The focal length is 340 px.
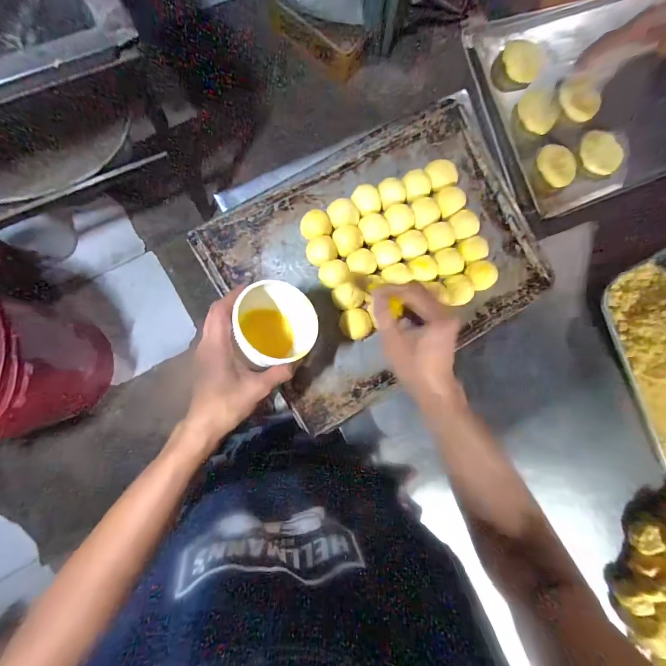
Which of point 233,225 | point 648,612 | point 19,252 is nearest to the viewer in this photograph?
point 233,225

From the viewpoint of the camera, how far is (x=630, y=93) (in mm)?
677

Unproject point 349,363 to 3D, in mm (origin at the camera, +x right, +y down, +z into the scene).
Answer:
(25, 45, 505)

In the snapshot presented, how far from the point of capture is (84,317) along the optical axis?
4.208 feet

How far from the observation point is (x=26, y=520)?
1.216m

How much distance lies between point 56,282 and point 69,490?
77.1 centimetres

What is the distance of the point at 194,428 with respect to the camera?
1.129 ft

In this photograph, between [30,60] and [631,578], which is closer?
[631,578]

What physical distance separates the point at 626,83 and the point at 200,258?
863mm

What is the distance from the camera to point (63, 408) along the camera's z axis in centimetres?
126.1

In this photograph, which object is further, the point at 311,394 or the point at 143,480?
the point at 311,394

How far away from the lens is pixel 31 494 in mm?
1228

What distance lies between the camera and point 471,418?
35.7 cm

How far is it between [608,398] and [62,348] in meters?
1.624

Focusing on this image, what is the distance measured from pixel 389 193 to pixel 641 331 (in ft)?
1.622

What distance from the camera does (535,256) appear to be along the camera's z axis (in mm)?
560

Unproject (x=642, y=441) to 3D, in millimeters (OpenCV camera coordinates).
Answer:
(552, 192, 613)

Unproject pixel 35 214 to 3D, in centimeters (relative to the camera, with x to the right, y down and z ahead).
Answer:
(-96.3, -38.5, 110.3)

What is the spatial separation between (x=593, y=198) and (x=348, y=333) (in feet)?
1.637

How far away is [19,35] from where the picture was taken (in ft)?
2.166

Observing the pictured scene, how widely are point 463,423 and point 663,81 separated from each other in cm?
77.3

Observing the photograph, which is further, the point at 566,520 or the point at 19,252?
the point at 19,252

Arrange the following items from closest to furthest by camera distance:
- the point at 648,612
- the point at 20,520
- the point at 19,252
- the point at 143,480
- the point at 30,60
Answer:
1. the point at 143,480
2. the point at 648,612
3. the point at 30,60
4. the point at 19,252
5. the point at 20,520
